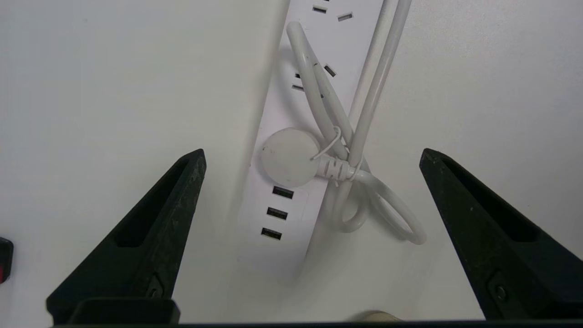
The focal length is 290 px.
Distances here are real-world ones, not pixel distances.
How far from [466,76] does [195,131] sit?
0.608 ft

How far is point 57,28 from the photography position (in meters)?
0.222

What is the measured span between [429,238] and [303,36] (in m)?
0.154

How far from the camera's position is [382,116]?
0.632ft

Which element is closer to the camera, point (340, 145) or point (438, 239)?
point (340, 145)

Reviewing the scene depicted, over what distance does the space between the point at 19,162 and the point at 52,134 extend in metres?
0.044

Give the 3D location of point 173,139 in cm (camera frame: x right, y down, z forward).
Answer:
(-8.8, -2.0, 22.1)

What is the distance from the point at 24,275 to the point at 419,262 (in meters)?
0.343

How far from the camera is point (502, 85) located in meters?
0.177

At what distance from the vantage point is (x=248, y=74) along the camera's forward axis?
0.203 meters

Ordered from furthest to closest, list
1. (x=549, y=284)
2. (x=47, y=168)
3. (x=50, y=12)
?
(x=47, y=168) → (x=50, y=12) → (x=549, y=284)

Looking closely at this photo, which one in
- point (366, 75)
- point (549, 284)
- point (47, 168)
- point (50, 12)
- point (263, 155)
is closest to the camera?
point (549, 284)

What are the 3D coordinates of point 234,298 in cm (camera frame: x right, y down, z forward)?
(-4.5, 10.6, 23.5)

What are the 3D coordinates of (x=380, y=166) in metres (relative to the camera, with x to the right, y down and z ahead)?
(0.060, 0.000, 0.198)

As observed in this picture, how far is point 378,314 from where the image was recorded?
0.693 ft

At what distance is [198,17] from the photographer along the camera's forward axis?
0.662 feet

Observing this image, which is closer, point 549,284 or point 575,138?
point 549,284

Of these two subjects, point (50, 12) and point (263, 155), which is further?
point (50, 12)

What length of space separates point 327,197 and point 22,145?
259 mm

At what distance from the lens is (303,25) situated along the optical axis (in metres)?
0.162

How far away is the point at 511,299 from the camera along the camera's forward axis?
0.074 meters

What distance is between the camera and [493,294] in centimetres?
8.0

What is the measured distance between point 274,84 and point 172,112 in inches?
3.64
